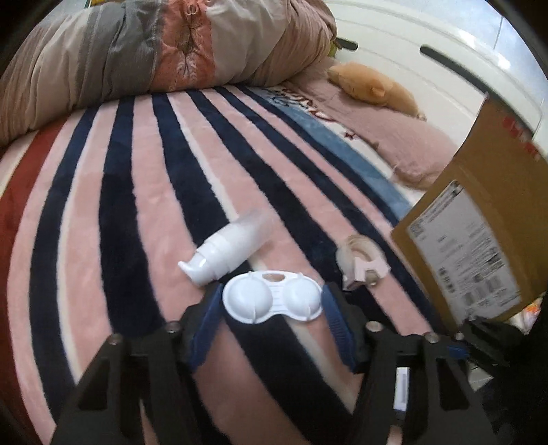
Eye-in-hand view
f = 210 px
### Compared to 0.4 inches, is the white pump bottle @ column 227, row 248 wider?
Yep.

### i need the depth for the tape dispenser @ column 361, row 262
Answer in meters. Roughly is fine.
Roughly 0.14 meters.

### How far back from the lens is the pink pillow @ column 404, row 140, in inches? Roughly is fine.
About 12 inches from the camera.

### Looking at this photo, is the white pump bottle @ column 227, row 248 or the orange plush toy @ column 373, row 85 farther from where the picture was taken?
The orange plush toy, by depth.

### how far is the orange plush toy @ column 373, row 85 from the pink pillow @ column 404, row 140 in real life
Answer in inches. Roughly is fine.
About 6 inches.

